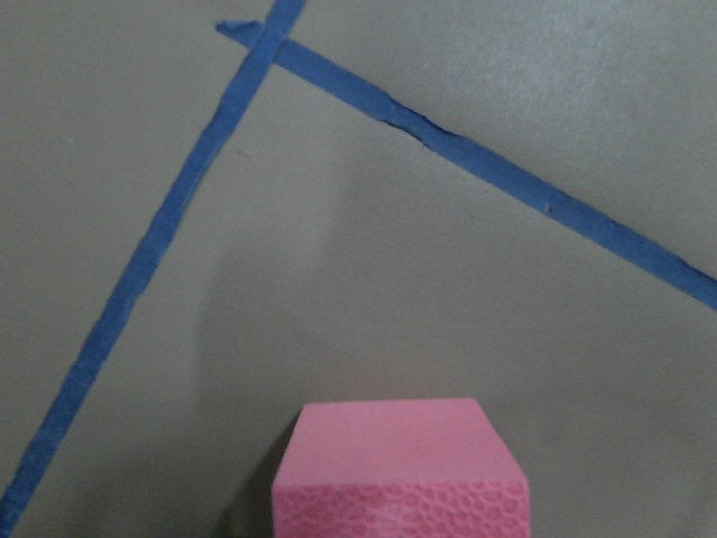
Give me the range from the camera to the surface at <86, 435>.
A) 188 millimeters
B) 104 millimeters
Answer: A
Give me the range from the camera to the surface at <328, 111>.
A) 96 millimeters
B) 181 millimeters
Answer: B
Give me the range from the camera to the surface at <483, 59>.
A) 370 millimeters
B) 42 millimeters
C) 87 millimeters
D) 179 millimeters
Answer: D
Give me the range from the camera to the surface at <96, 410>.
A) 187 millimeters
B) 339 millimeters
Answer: A
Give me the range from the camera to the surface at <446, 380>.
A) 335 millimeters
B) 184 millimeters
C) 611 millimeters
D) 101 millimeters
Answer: B
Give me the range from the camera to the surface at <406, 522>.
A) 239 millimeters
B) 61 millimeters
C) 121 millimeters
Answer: C
